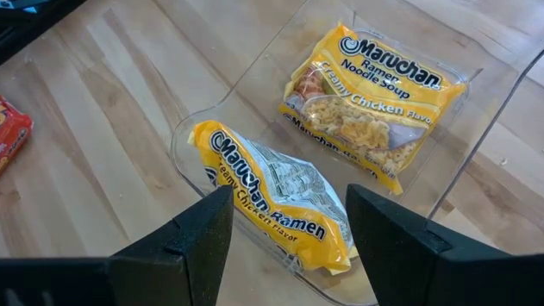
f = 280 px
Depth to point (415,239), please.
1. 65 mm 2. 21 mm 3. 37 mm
1
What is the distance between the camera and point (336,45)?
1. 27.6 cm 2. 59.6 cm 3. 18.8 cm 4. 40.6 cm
1
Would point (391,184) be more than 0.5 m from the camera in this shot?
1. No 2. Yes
1
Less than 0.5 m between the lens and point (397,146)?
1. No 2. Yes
2
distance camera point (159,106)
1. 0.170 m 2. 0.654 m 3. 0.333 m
3
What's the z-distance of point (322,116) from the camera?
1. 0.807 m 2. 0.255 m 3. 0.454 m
2
